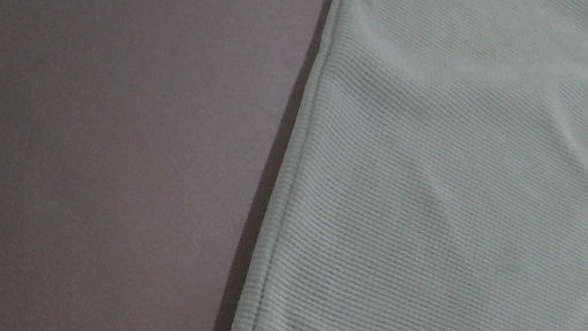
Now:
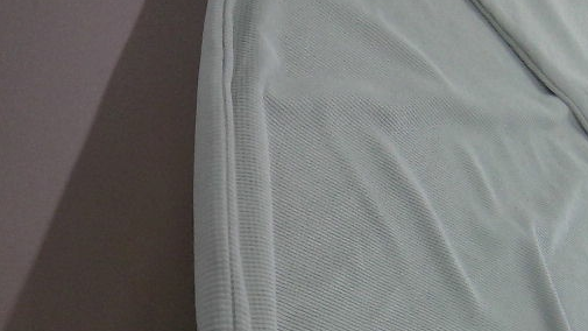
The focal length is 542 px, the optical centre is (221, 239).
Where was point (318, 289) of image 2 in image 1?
[563, 321]
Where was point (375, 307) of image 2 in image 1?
out of view
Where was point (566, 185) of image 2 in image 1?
out of view
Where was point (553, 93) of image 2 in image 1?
out of view
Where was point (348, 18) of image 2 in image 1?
out of view
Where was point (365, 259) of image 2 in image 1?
out of view
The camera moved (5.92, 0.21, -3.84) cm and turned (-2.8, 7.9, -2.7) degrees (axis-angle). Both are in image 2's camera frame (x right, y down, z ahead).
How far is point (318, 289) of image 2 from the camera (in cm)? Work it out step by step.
Same point in image 1: (563, 321)
Lens distortion: small
Corrected for the turn = (563, 321) rotated by (2.8, -7.9, 2.7) degrees = (461, 302)
Parallax in x = 461 - 318 = 143 px
Pixels from centre = 461 - 221 = 240 px
Depth = (focal length * move right - pixels from centre * move ahead) / parallax = (542 * 5.92 - 240 * (-3.84)) / 143 = (3208.64 - (-921.6)) / 143 = 4130.24 / 143 = 28.9 cm
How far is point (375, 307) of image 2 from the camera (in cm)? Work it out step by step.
Same point in image 1: out of view, so can't triangulate
Estimated depth: about 30.4 cm
